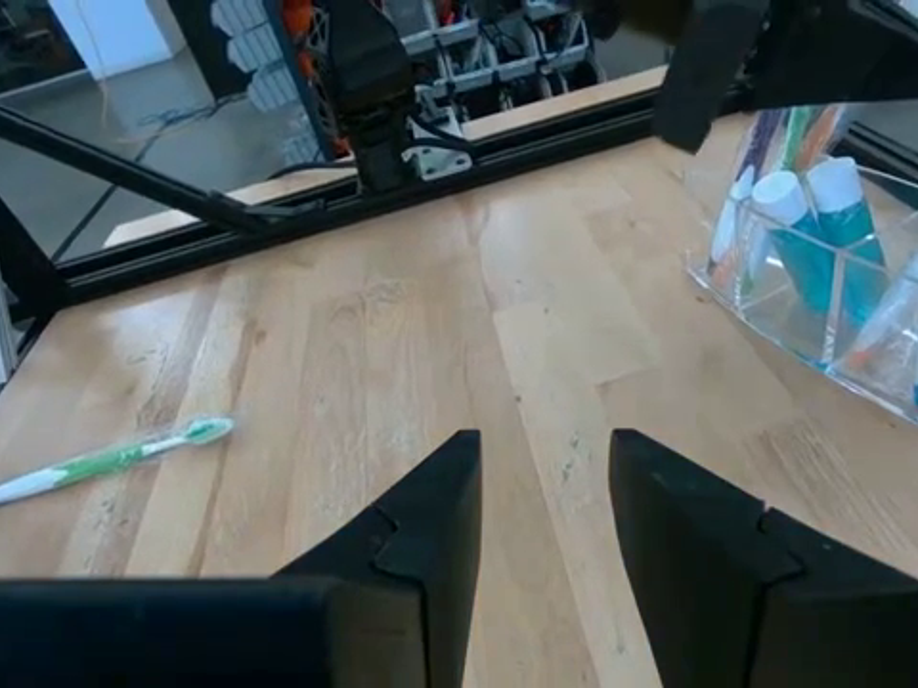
How much left-right adjustment before the fingers are lined up with the green-and-white toothbrush (cm)? A rough figure will do. left by 26 cm
How far does the TCP still need to travel forward to reach the level of the green-and-white toothbrush (cm)? A rough figure will do. about 26 cm
If I wanted my jaws lined up with the holder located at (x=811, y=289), how far would I slide sideways (cm)? A rough figure will do. right by 16 cm
To point directly at the green-and-white toothbrush, which way does the arm need to shift in the wrist camera view, upward or downward? down
From the tips of the fingers, how far forward along the approach axis is the holder (cm)? A rough figure will do. about 22 cm
